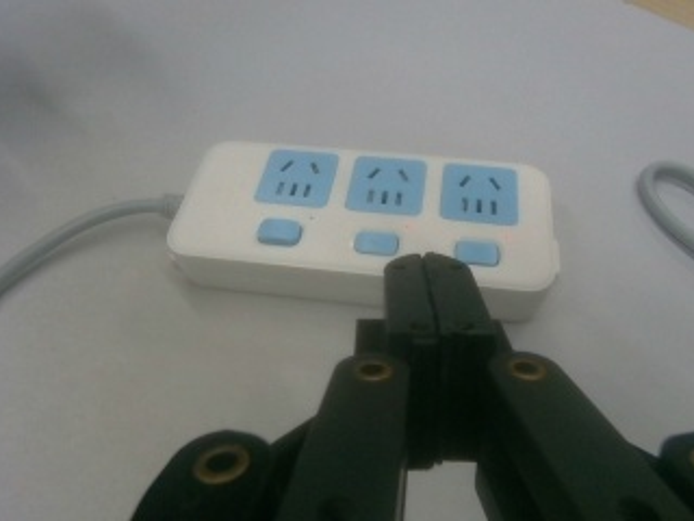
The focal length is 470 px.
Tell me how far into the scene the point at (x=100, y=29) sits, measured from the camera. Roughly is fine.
The camera is 14 inches from the point at (x=100, y=29).
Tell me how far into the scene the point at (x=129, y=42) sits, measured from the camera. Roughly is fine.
The camera is 14 inches from the point at (x=129, y=42).
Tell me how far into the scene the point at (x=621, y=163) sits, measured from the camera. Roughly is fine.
The camera is 10 inches from the point at (x=621, y=163).
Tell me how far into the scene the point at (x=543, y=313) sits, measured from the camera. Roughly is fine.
The camera is 8 inches from the point at (x=543, y=313).
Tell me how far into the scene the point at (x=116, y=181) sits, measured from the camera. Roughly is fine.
The camera is 11 inches from the point at (x=116, y=181).
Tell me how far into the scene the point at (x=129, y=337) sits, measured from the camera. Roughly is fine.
The camera is 9 inches from the point at (x=129, y=337).
